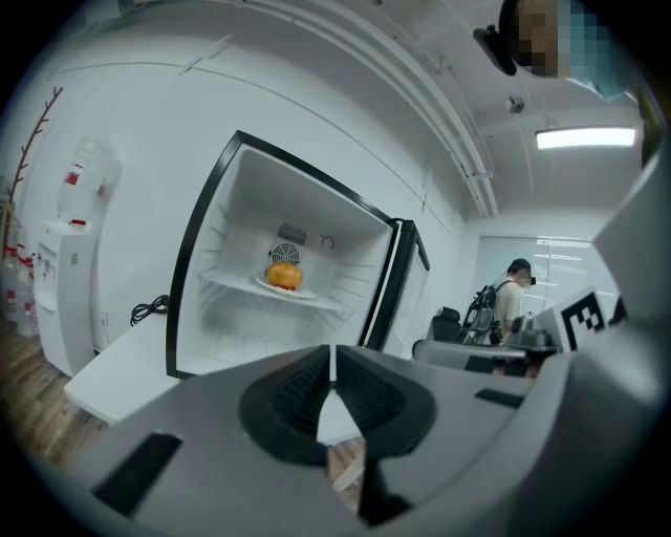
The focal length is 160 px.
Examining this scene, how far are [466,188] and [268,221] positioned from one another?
2988mm

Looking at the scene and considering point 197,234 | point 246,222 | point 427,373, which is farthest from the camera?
point 246,222

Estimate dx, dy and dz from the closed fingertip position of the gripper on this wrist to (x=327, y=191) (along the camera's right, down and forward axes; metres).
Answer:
(-0.021, -0.207, 0.186)

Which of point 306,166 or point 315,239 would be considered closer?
point 306,166

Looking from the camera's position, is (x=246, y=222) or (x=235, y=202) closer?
(x=235, y=202)

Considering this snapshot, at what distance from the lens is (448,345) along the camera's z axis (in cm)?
10.9

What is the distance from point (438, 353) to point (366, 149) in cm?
144.0

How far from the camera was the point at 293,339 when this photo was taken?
1.588 ft

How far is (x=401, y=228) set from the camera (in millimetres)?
376

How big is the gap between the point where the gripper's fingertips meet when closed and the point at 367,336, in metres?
0.284

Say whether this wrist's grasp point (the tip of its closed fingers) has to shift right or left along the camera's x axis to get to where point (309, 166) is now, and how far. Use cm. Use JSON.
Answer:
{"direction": "left", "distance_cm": 5.4}

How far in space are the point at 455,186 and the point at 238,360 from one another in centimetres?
306.8

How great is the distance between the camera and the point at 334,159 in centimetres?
97.6

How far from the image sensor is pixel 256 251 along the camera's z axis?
0.422m

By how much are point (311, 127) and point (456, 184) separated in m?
2.326

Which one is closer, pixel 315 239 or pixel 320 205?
pixel 320 205

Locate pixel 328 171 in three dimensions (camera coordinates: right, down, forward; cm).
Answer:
(-3.8, -65.1, 96.3)

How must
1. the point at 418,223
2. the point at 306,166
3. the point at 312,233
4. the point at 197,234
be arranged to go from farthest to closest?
1. the point at 418,223
2. the point at 312,233
3. the point at 306,166
4. the point at 197,234

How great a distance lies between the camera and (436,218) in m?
1.708

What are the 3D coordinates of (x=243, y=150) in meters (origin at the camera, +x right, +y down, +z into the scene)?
(-0.152, -0.199, 0.208)

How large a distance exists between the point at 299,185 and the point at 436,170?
223.7 cm

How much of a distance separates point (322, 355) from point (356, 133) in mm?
1490

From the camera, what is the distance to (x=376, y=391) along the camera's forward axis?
66 mm

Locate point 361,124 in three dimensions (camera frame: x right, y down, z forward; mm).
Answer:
(224, -1208, 1042)

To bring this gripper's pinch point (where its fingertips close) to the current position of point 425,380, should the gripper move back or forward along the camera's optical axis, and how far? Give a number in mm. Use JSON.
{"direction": "back", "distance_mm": 53}

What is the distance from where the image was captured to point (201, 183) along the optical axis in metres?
0.534

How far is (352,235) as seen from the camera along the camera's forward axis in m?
0.481
